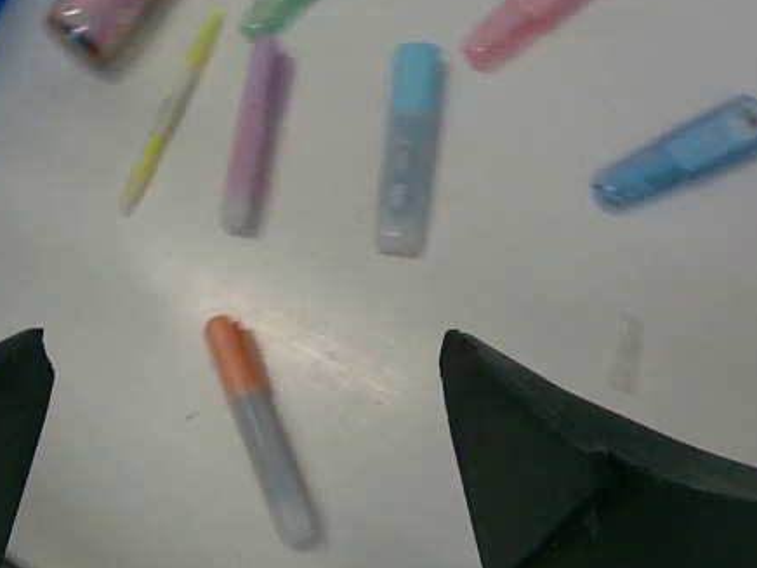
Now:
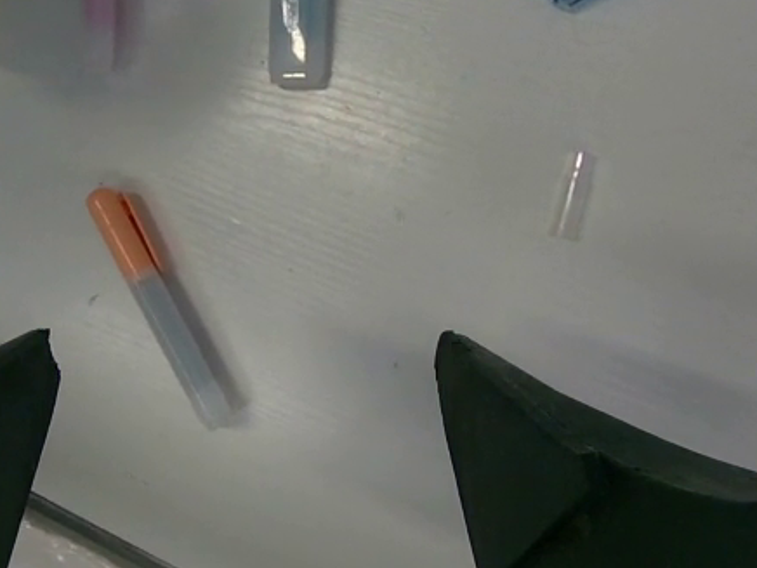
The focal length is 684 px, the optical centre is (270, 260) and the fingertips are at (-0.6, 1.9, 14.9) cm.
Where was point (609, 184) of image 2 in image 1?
[657, 349]
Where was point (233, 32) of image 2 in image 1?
[345, 212]
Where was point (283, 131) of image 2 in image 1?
[381, 291]
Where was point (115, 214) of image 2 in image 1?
[228, 337]
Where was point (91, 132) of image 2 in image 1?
[215, 279]
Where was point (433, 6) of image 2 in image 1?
[508, 205]
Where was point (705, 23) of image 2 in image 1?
[722, 231]
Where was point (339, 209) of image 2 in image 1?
[424, 355]
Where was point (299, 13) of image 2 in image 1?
[401, 196]
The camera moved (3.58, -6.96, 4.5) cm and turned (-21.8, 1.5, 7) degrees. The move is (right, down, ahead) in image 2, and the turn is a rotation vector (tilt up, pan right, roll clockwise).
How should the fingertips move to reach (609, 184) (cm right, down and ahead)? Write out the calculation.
Same point in image 1: (657, 349)
Lens distortion: small
Corrected for the turn = (657, 349) rotated by (21.8, -1.5, -7) degrees = (639, 37)
Parallax in y = 37 − 184 = -147 px
Pixels from centre = 37 − 260 = -223 px
Depth = (focal length × move down − pixels from centre × move ahead) / parallax = (684 × (-6.96) − (-223) × 4.5) / (-147) = (-4760.64 − (-1003.5)) / (-147) = -3757.14 / (-147) = 25.6 cm
Right of the camera = (x − centre x) × depth / focal length = (609 − 270) × 25.6 / 684 = 12.7 cm
Down from the camera = (y − centre y) × depth / focal length = (184 − 260) × 25.6 / 684 = -2.8 cm
Offset = (right, down, depth) − fingertips = (12.7, -2.8, 25.6) − (-0.6, 1.9, 14.9) = (13.3, -4.7, 10.7) cm
Between the fingers? no
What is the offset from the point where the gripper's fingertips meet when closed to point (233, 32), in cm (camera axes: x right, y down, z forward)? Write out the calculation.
Same point in image 1: (345, 212)
Lens distortion: small
Corrected for the turn = (345, 212) rotated by (21.8, -1.5, -7) degrees = (310, -79)
Parallax in y = -79 − 32 = -111 px
Pixels from centre = -79 − 260 = -339 px
Depth = (focal length × move down − pixels from centre × move ahead) / parallax = (684 × (-6.96) − (-339) × 4.5) / (-111) = (-4760.64 − (-1525.5)) / (-111) = -3235.14 / (-111) = 29.1 cm
Right of the camera = (x − centre x) × depth / focal length = (233 − 270) × 29.1 / 684 = -1.6 cm
Down from the camera = (y − centre y) × depth / focal length = (32 − 260) × 29.1 / 684 = -9.7 cm
Offset = (right, down, depth) − fingertips = (-1.6, -9.7, 29.1) − (-0.6, 1.9, 14.9) = (-1.0, -11.6, 14.2) cm
Between the fingers? no
